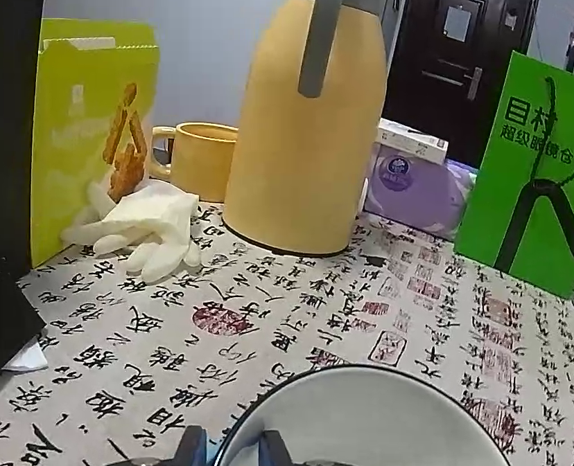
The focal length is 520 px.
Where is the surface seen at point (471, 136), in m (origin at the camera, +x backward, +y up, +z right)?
(-4.728, 0.961, 1.766)

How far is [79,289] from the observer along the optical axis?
38.4 cm

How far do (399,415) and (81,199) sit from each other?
1.183 feet

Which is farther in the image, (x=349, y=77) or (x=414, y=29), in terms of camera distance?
(x=414, y=29)

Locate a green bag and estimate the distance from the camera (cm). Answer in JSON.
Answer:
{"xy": [543, 178], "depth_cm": 60.1}

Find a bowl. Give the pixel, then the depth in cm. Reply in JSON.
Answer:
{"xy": [369, 448], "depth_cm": 17.4}

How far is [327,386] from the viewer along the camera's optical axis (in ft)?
0.558

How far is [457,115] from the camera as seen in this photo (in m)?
4.723

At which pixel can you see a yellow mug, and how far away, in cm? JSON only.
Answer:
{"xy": [203, 157], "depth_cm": 61.0}

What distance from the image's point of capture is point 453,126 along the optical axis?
477.9cm

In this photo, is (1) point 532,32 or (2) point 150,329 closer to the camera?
(2) point 150,329

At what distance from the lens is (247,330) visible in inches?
15.16

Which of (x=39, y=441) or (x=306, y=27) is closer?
(x=39, y=441)

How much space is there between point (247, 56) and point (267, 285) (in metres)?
2.694

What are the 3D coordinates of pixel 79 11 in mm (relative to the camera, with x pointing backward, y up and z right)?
(-3172, 1593, -1376)

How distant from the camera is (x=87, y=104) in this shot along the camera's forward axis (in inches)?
16.38

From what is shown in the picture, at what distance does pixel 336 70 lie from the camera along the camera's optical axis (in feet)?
1.530

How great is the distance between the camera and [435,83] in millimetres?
4722

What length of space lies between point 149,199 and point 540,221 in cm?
47.5

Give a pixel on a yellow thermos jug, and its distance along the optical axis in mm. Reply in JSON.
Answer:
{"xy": [307, 129], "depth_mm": 486}

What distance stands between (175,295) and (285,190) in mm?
166

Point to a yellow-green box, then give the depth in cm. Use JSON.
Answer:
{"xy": [92, 129], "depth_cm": 43.4}
